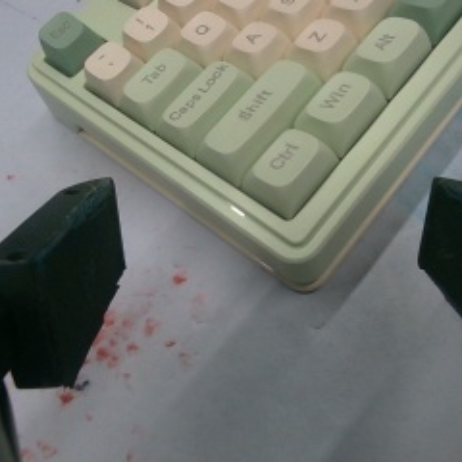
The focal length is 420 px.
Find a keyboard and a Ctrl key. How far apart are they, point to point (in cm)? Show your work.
Keyboard: pixel (272, 104), depth ≈ 12.0 cm
Ctrl key: pixel (297, 162), depth ≈ 11.0 cm
Gap in the image plane ≈ 1.9 cm
Depth gap = 12.0 − 11.0 = 1.0 cm
Straight-line distance = √(gap in the image plane² + depth gap²) = √(1.9² + 1.0²) = 2.1 cm
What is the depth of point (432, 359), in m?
0.108
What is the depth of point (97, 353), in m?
0.134
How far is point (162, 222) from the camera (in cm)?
15.0
